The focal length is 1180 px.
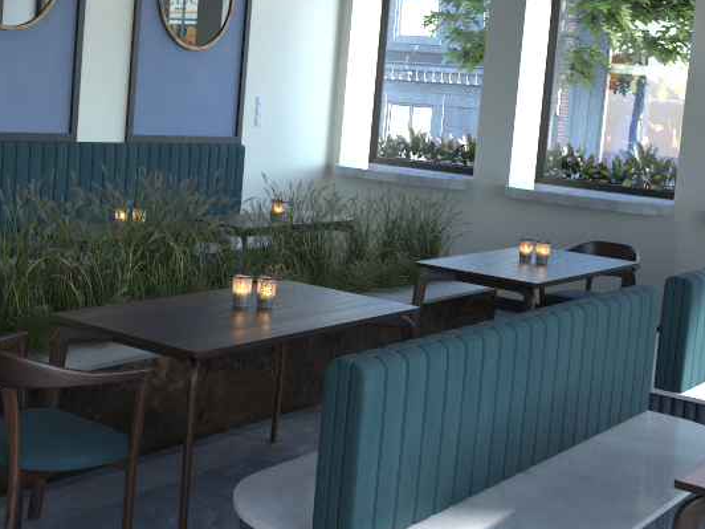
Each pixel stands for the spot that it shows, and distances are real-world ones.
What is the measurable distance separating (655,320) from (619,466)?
0.89 meters

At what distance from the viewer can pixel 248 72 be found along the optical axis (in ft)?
30.2

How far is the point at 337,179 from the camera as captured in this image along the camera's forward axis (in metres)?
10.3

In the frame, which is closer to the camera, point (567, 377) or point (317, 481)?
point (317, 481)

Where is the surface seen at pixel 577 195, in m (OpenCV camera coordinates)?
(1.64, -0.51, 8.81)

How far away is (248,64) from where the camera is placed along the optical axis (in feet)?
30.1

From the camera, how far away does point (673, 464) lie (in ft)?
13.7

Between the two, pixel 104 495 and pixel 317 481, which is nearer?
pixel 317 481

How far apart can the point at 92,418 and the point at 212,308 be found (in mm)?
717

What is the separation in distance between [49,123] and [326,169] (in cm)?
329

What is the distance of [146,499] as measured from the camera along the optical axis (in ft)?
15.0

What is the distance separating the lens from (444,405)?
3.39 meters

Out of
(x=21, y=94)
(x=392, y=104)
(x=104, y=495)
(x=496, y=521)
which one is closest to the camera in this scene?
(x=496, y=521)

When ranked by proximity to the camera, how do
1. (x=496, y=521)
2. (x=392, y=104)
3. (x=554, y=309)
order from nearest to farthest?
(x=496, y=521) < (x=554, y=309) < (x=392, y=104)

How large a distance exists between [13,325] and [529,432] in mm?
2144

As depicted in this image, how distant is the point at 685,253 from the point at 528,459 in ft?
17.0

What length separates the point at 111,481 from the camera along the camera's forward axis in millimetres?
4722

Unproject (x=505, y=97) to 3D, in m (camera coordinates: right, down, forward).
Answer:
(1.21, -1.33, 9.38)

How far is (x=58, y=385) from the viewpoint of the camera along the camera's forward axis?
137 inches

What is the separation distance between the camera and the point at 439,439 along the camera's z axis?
11.1 feet

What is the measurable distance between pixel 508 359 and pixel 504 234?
5.86 metres

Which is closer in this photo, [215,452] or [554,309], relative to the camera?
[554,309]

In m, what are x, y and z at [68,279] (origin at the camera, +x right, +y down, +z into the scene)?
(-1.22, 0.07, 5.00)
